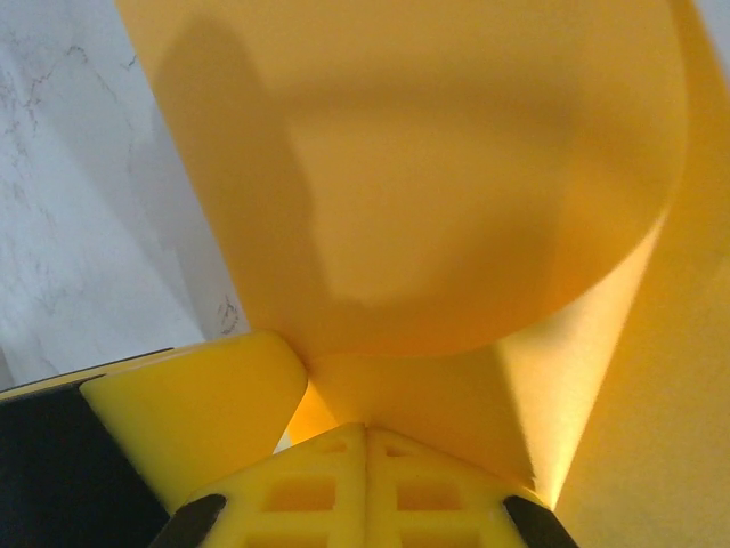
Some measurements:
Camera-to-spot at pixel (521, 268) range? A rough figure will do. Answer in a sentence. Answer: Relative to the camera, the spot at pixel (521, 268) sits at a depth of 60 mm.
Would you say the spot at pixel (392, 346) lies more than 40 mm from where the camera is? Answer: yes
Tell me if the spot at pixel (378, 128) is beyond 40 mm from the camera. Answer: yes
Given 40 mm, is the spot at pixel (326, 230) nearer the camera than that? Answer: no
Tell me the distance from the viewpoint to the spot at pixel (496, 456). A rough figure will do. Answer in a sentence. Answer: The z-distance from the camera to the spot at pixel (496, 456) is 71 mm.
